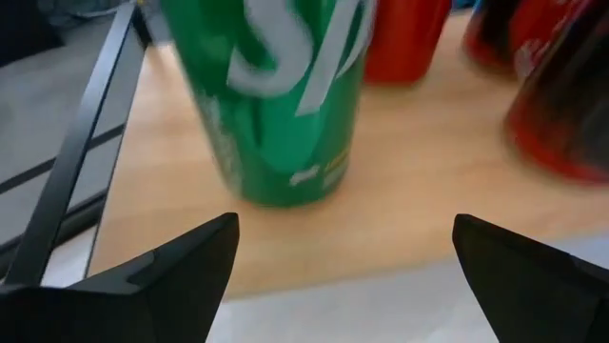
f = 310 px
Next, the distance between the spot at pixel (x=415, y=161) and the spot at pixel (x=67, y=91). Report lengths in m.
2.215m

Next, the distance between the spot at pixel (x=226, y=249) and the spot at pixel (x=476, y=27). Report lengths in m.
0.203m

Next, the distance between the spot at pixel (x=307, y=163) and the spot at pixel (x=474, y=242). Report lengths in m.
0.065m

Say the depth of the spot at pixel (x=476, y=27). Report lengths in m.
0.196m

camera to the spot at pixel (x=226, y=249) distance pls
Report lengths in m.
0.098m

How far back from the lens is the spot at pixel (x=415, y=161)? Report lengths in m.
0.165m

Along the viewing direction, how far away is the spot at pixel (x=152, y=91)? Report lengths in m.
0.203m

